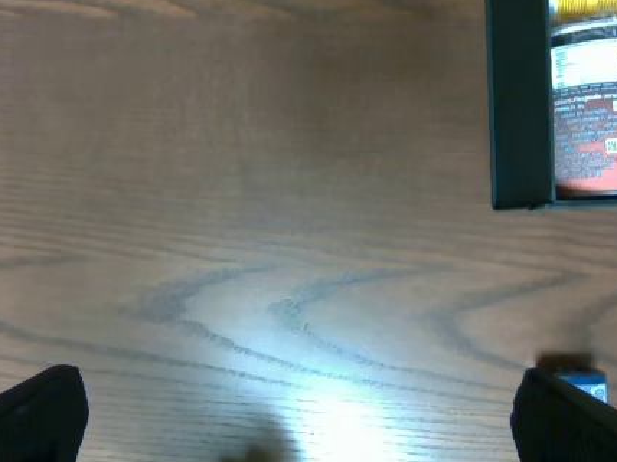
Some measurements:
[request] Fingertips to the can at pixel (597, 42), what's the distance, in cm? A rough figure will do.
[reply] roughly 28 cm
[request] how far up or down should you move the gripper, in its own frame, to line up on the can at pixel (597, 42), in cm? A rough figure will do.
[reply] 5 cm up
